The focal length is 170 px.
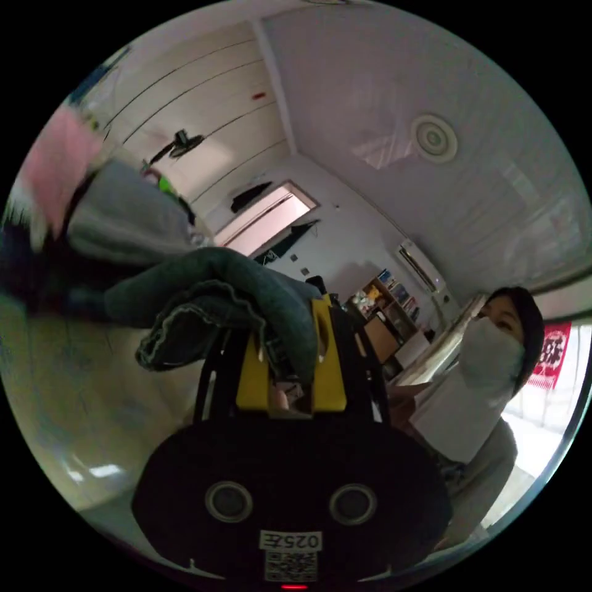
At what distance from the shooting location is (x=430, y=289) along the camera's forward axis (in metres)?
2.152

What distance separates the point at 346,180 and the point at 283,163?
146.3 cm

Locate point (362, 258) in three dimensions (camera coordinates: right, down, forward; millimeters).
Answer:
(967, -667, 2478)

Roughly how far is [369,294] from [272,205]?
2.372 metres

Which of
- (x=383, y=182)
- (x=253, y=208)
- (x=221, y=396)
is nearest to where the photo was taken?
(x=221, y=396)

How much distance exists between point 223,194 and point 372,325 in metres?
3.720

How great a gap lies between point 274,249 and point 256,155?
207.8cm

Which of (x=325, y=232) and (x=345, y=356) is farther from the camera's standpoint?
(x=325, y=232)

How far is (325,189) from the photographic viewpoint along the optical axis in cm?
273.5

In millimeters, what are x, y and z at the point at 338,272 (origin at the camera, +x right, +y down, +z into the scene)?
(580, -434, 2517)

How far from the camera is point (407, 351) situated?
1956 mm

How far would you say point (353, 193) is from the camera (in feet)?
8.648

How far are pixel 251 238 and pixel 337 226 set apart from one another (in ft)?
5.008

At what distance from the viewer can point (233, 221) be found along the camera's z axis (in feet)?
9.882

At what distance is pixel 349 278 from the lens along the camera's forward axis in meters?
2.475

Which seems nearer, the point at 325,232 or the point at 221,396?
the point at 221,396

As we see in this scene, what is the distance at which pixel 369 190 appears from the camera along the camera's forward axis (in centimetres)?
237.8

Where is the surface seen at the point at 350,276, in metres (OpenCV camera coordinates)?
(0.758, -0.376, 2.476)

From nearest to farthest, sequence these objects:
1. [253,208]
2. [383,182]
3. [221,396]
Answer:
[221,396] → [383,182] → [253,208]

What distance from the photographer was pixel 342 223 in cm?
260.4

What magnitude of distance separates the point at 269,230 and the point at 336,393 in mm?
3193

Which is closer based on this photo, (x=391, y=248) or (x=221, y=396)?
(x=221, y=396)

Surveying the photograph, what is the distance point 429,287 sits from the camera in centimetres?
215.1
